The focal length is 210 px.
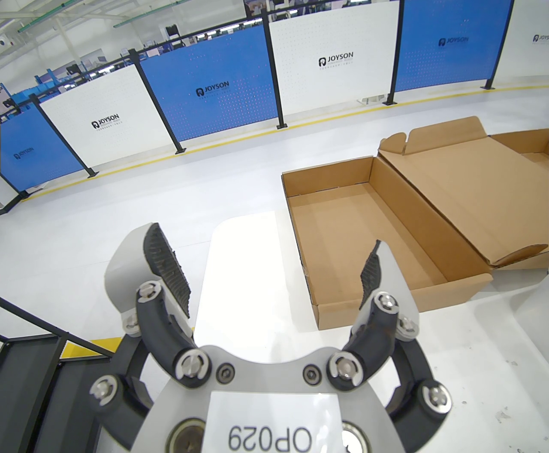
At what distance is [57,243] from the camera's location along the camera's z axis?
1815mm

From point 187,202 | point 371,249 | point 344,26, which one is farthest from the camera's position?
point 344,26

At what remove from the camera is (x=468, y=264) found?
0.826 feet

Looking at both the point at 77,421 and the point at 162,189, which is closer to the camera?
the point at 77,421

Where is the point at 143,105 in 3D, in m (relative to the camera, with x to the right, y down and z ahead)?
(-1.440, -1.464, 2.315)

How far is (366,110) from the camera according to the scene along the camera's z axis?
249.9 cm

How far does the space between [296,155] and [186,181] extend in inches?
45.29

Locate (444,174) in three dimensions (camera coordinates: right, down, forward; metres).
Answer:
(0.339, -0.106, 0.374)

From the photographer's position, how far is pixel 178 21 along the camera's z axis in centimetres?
281.2

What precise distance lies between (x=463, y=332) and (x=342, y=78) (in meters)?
2.99

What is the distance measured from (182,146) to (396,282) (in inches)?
122.08

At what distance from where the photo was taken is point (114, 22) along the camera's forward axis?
2.67 metres

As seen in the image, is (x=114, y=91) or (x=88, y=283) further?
(x=114, y=91)

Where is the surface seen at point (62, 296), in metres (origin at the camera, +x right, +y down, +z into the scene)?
(-1.432, 0.464, 1.355)

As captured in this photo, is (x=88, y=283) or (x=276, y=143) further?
(x=276, y=143)

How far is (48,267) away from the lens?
1.60 m

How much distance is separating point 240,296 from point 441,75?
3.62 m

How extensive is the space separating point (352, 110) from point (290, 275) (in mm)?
2960

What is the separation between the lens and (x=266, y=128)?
8.739 feet

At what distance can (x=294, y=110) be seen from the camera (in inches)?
102.39

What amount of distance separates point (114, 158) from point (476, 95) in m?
4.74

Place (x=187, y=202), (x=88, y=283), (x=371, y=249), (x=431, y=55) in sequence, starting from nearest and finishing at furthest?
(x=371, y=249), (x=88, y=283), (x=187, y=202), (x=431, y=55)

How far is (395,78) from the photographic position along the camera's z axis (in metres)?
2.40
